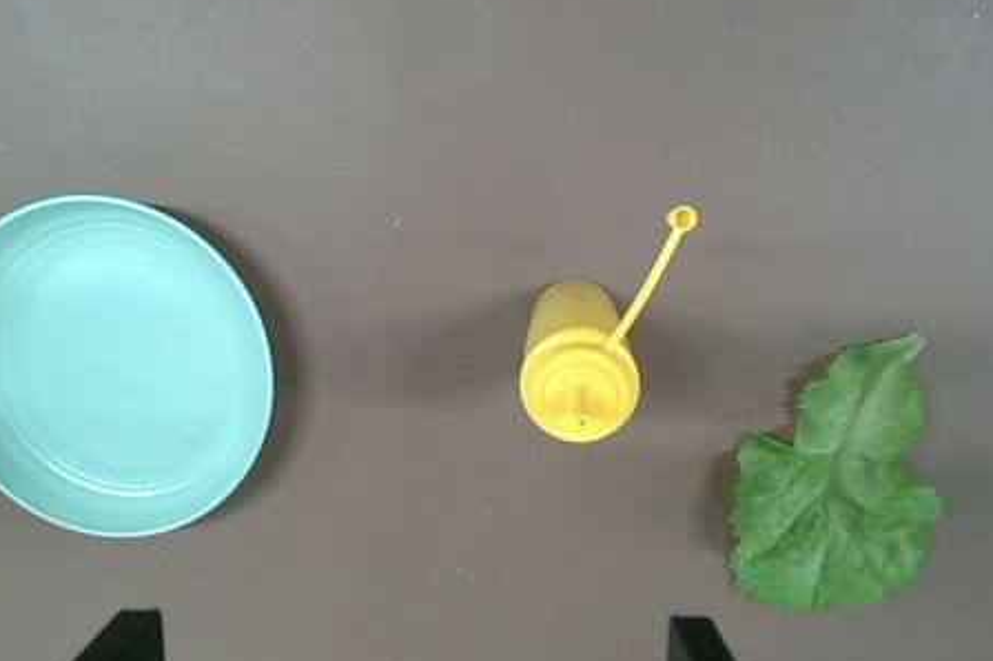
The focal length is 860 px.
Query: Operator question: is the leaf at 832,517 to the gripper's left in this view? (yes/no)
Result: no
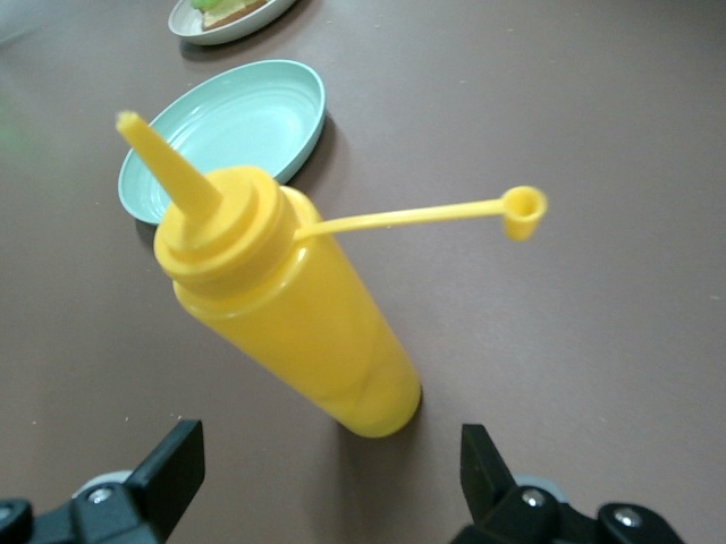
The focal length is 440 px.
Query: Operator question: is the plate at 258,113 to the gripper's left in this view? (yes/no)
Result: yes
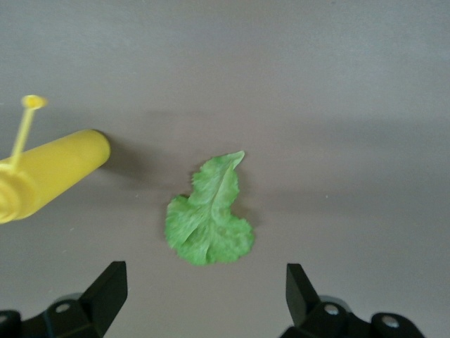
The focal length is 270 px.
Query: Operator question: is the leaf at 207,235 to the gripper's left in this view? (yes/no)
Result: yes
